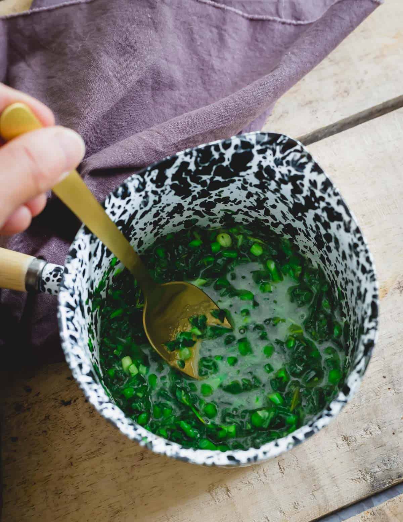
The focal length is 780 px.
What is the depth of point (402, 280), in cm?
45.7
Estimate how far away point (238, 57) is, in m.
0.48
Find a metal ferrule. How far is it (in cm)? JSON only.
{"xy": [34, 275], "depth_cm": 36.4}
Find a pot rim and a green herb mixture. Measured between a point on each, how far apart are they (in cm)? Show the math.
Pot rim: pixel (214, 454), depth ≈ 33.4 cm
Green herb mixture: pixel (236, 360), depth ≈ 41.9 cm
Gap in the image plane ≈ 3.3 cm
Depth gap = 41.9 - 33.4 = 8.5 cm
Total distance = sqrt(gap in the image plane^2 + depth gap^2) = sqrt(3.3^2 + 8.5^2) = 9.1 cm
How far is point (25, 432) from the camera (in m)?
0.45
